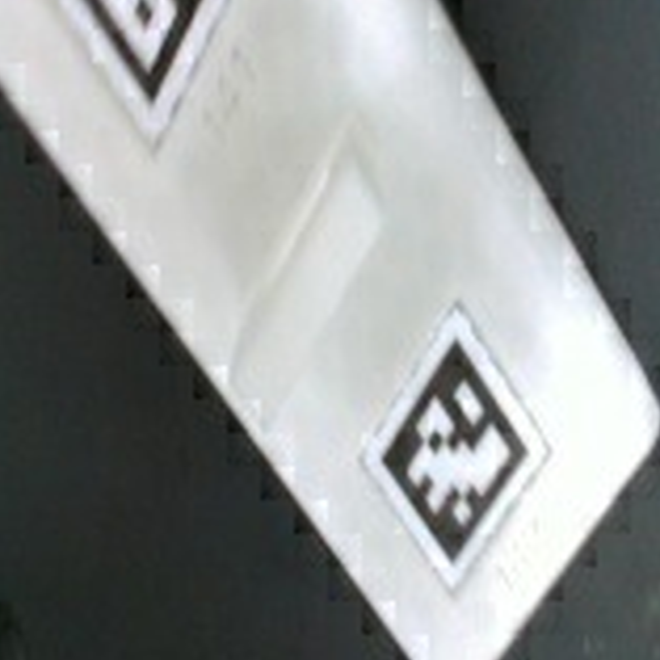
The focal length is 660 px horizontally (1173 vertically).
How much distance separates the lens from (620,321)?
133mm

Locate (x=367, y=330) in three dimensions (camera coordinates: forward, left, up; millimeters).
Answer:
(119, -7, 0)

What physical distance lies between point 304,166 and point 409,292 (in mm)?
23

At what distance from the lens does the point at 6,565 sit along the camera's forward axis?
0.146m

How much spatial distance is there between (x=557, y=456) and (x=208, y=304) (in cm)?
6.7

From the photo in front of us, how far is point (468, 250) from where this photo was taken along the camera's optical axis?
116 millimetres

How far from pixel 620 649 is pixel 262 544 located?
81 mm

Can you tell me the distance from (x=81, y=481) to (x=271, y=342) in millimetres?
60

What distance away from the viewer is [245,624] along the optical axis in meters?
0.149

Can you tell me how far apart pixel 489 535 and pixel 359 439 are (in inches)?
1.11

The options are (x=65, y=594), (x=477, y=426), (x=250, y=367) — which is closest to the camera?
(x=250, y=367)

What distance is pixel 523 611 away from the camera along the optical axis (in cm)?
13.2

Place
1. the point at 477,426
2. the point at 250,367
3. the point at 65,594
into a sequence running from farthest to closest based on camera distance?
1. the point at 65,594
2. the point at 477,426
3. the point at 250,367

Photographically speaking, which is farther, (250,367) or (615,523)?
(615,523)

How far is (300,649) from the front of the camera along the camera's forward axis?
0.150m

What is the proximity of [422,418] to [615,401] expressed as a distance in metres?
0.035

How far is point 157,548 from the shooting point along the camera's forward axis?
0.475 feet

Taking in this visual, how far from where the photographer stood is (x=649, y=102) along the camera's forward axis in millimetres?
123

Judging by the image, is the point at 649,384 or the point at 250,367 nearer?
the point at 250,367

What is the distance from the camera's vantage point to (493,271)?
11.7 cm

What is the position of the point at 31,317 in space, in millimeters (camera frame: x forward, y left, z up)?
(133, 59, 1)

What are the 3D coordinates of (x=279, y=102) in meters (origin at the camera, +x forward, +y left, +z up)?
(0.110, 0.008, 0.021)
